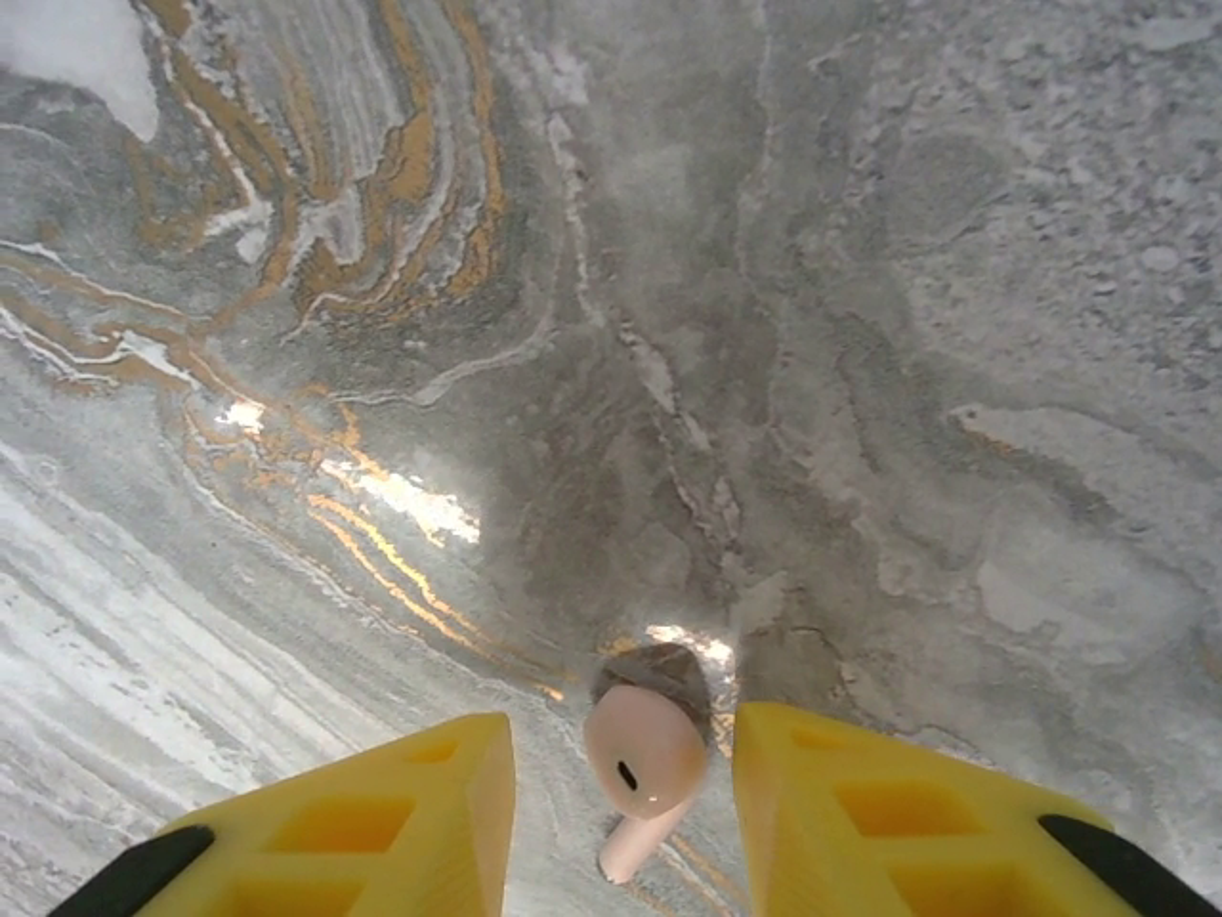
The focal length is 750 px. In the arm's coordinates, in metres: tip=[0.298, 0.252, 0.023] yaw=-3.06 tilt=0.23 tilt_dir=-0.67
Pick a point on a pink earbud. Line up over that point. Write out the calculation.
Pink earbud: at (644, 755)
Spot straight below the gripper: (626, 722)
Offset right in the picture ≈ 0.003 m
Offset up in the picture ≈ -0.002 m
Picture right, in the arm's axes = (cos(yaw), sin(yaw)) = (cos(-3.06), sin(-3.06)) = (-0.997, -0.082)
Picture up, in the arm's axes = (-sin(yaw), cos(yaw)) = (0.082, -0.997)
Move = offset right × picture right + offset up × picture up = 0.003 × (-0.997, -0.082) + (-0.002) × (0.082, -0.997) = (-0.003, 0.002) m
New position = tip + move = (0.298, 0.252) + (-0.003, 0.002) = (0.295, 0.254) m
Length of the move = √((-0.003)² + 0.002²) = 0.004 m
Lined up before the move (within 0.02 m)? 0.004 < 0.02, so yes
